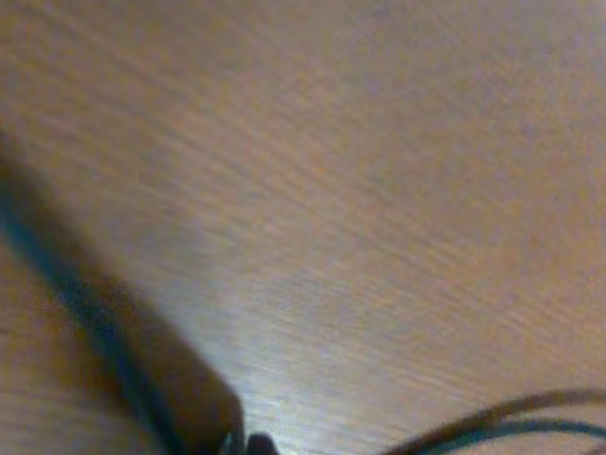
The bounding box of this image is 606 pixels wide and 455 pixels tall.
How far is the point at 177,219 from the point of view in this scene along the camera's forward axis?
8.2 cm

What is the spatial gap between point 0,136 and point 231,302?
42 mm

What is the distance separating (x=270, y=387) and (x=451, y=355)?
47 millimetres

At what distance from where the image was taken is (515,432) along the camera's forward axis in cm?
14.9

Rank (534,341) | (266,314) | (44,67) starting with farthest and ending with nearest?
(534,341) > (266,314) > (44,67)

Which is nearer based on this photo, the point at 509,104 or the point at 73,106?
the point at 73,106

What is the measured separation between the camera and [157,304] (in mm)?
83

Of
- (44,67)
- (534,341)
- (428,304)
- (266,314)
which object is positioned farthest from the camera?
(534,341)

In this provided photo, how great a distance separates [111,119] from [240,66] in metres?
0.021

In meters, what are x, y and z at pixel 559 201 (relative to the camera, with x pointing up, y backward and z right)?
(0.006, -0.136, 0.058)

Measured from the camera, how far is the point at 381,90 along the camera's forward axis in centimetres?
9.9

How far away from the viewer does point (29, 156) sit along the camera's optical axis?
0.226 feet

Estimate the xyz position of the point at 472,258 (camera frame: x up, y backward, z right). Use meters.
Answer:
(-0.007, -0.123, 0.035)

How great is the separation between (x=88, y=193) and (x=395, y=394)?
7.6 centimetres

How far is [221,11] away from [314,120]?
0.073 feet

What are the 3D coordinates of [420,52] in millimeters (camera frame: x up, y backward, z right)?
(30, -103, 20)

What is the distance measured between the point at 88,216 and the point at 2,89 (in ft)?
0.061

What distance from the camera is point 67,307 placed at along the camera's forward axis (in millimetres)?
76

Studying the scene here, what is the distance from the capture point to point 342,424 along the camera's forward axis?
111 millimetres

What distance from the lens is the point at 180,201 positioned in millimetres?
82

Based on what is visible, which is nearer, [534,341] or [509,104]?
[509,104]

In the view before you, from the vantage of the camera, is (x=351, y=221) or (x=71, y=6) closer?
(x=71, y=6)

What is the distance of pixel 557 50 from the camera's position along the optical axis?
124 millimetres
